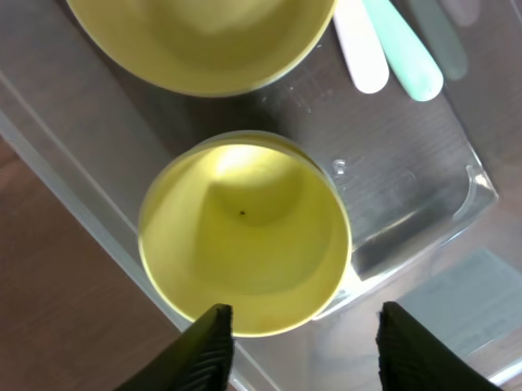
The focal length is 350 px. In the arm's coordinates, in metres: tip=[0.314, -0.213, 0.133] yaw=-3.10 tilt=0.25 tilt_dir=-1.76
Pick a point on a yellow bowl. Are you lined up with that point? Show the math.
Yellow bowl: at (245, 231)
Where the gripper would land: (284, 216)
Gap right in the picture ≈ -0.022 m
Gap up in the picture ≈ -0.007 m
Picture right, in the arm's axes = (cos(yaw), sin(yaw)) = (cos(-3.10), sin(-3.10)) = (-0.999, -0.042)
Picture up, in the arm's axes = (-sin(yaw), cos(yaw)) = (0.042, -0.999)
Move = gap right · picture right + gap up · picture up = -0.022 · (-0.999, -0.042) + (-0.007) · (0.042, -0.999) = (0.022, 0.008) m
Target = tip + move = (0.314, -0.213) + (0.022, 0.008) = (0.336, -0.205) m
Length of the move = √(0.022² + 0.008²) = 0.023 m
Lined up (within 0.02 m)? 0.023 ≥ 0.02, so no
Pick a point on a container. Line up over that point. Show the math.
Container: at (486, 175)
Where the gripper would land: (284, 216)
Gap right in the picture ≈ 0.137 m
Gap up in the picture ≈ 0.018 m
Picture right, in the arm's axes = (cos(yaw), sin(yaw)) = (cos(-3.10), sin(-3.10)) = (-0.999, -0.042)
Picture up, in the arm's axes = (-sin(yaw), cos(yaw)) = (0.042, -0.999)
Move = gap right · picture right + gap up · picture up = 0.137 · (-0.999, -0.042) + 0.018 · (0.042, -0.999) = (-0.136, -0.024) m
Target = tip + move = (0.314, -0.213) + (-0.136, -0.024) = (0.178, -0.237) m
Length of the move = √((-0.136)² + (-0.024)²) = 0.138 m
Lined up to begin with (within 0.02 m)? 0.138 ≥ 0.02, so no
